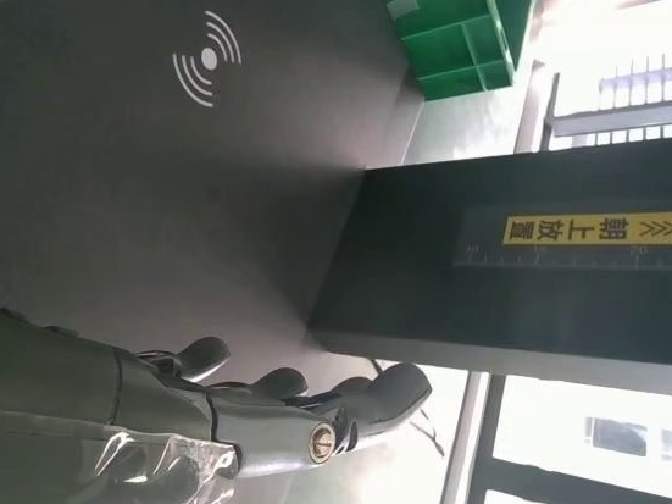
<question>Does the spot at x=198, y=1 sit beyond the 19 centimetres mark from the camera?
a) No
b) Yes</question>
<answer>b</answer>
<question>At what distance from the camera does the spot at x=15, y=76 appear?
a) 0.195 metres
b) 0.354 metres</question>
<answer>a</answer>
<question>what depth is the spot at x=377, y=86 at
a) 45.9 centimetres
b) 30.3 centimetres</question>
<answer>a</answer>
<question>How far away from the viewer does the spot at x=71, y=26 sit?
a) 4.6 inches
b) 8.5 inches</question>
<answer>b</answer>
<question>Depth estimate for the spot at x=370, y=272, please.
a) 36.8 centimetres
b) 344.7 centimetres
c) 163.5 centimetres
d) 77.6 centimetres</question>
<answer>a</answer>
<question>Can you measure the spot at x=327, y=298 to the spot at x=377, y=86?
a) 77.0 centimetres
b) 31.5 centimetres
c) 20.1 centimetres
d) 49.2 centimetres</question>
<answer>c</answer>
